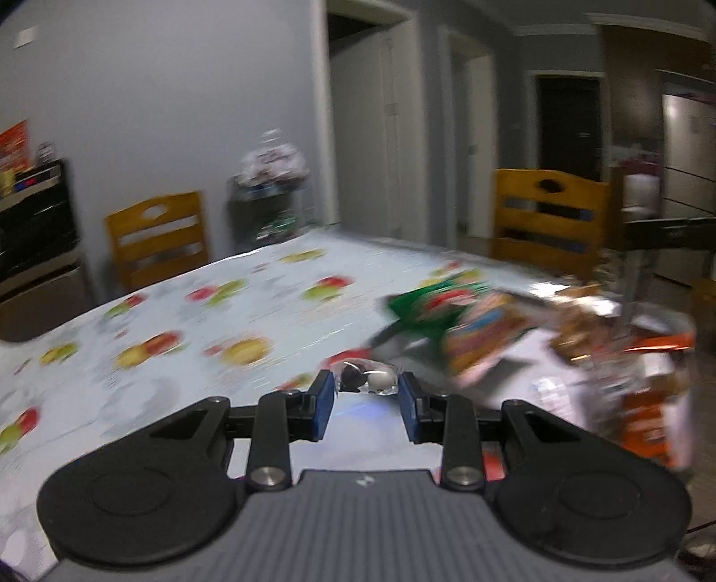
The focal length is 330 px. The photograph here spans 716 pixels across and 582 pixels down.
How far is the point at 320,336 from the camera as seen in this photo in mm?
384

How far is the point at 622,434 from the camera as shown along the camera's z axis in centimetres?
17.9

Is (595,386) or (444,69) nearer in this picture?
(595,386)

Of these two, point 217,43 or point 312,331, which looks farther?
point 217,43

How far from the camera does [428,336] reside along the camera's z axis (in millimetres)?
308

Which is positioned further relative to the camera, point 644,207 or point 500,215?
point 500,215

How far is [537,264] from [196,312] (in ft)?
3.480

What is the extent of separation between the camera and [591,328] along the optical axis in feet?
0.929

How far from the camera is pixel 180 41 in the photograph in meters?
0.977

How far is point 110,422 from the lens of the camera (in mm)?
245

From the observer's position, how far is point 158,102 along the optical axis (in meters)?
1.034

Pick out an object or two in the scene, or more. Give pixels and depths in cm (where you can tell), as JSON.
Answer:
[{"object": "green snack bag", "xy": [425, 309], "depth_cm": 30.0}, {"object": "small clear packet", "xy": [365, 381]}, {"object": "table", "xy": [179, 323], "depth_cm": 43.3}, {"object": "orange pack", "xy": [649, 403]}]

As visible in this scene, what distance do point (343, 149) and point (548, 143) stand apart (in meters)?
2.446

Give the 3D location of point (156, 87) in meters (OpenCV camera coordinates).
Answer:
(-0.891, -0.912, 1.003)

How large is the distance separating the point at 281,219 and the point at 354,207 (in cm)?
140.8

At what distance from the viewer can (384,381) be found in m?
0.156

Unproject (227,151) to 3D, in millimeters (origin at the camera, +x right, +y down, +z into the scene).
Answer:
(-633, -686, 1341)

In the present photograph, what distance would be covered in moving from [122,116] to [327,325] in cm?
135.2
